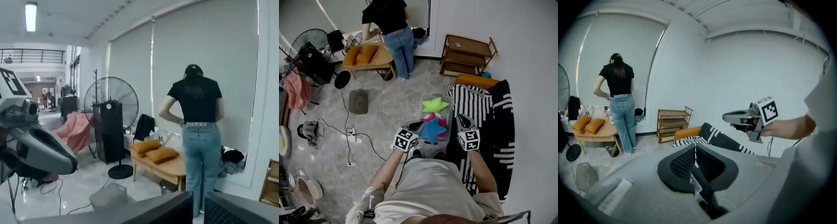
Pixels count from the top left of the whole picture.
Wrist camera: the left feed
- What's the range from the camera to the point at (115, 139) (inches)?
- The camera is 105.5 inches from the point at (115, 139).
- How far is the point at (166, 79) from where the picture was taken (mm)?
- It's 2189 millimeters away.
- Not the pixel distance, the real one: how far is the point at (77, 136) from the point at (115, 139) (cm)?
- Somewhere around 68.1 centimeters.
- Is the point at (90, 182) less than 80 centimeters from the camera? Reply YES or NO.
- NO
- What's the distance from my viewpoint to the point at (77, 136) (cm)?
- 262.2 centimeters.
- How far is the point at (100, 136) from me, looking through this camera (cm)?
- I'd say 266.3 centimeters.
